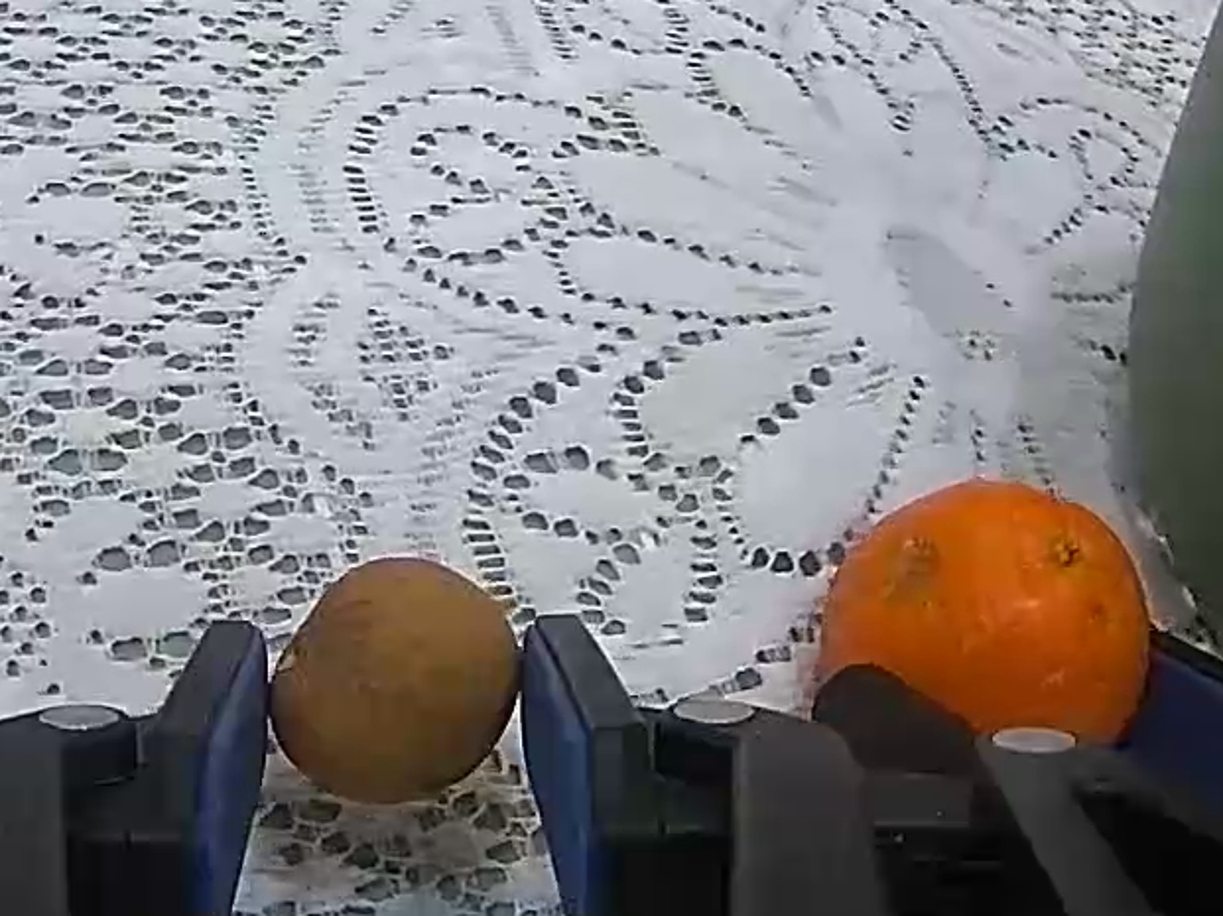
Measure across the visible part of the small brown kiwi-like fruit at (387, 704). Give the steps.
Physical span ≈ 2.6 cm
Edges: (341, 797), (454, 572)
Span in pixels = √((454 - 341)² + (797 - 572)²) = 252 px
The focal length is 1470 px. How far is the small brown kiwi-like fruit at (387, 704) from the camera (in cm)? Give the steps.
Depth = focal length × physical span / span in pixels = 1470 × 2.6 / 252 = 15.2 cm
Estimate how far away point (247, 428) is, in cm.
20.8
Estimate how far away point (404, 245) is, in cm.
24.3
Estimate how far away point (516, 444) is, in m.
0.22
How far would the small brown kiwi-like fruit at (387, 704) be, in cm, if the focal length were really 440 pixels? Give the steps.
Depth = focal length × physical span / span in pixels = 440 × 2.6 / 252 = 4.5 cm
